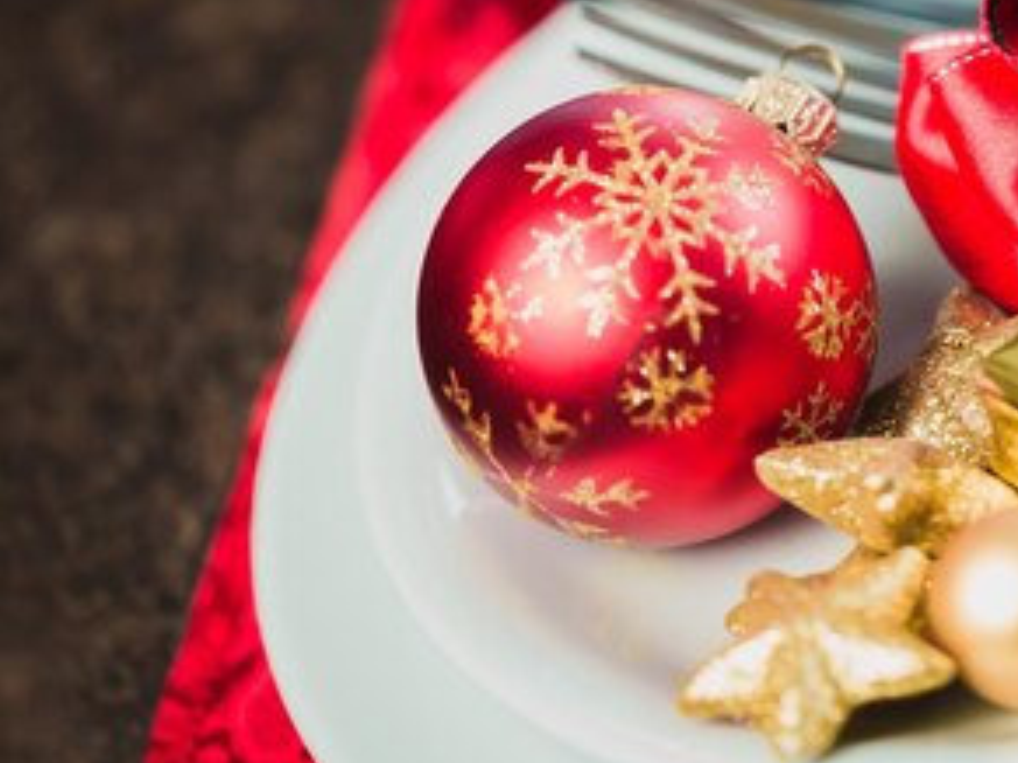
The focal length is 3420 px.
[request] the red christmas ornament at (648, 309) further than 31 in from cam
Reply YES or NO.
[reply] NO
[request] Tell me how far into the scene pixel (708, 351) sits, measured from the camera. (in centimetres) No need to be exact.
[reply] 44 cm
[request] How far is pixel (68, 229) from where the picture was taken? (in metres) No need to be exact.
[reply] 0.66 m
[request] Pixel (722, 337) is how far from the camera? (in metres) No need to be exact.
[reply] 0.44 m
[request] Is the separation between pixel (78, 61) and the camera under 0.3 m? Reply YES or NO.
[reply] NO
